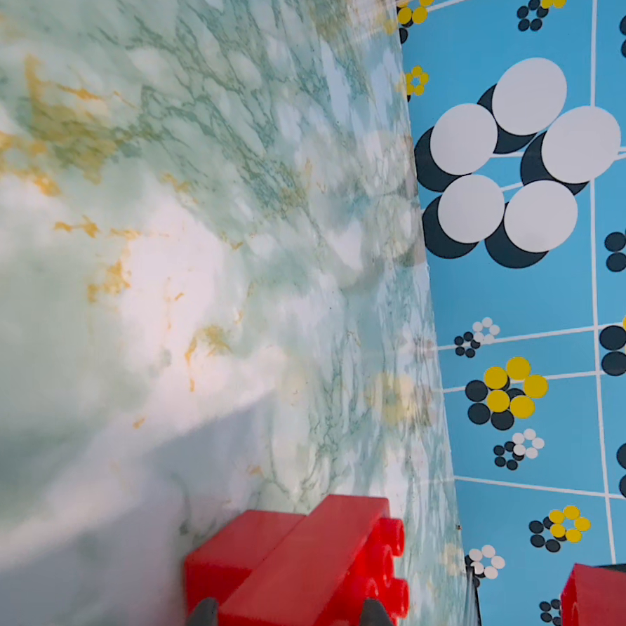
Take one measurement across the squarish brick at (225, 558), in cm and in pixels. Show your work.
Real size ≈ 3.0 cm
Opposite edges: (186, 601), (269, 512)
Apparent size = √((269 - 186)² + (601 - 512)²) = 122 px
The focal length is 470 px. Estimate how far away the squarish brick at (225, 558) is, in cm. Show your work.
Distance = focal length · real size / apparent size = 470 · 3.0 / 122 = 11.6 cm
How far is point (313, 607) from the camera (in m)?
0.086
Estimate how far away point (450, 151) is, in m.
0.576
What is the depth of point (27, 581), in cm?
7.6
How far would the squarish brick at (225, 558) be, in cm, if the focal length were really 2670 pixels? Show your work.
Distance = focal length · real size / apparent size = 2670 · 3.0 / 122 = 65.7 cm
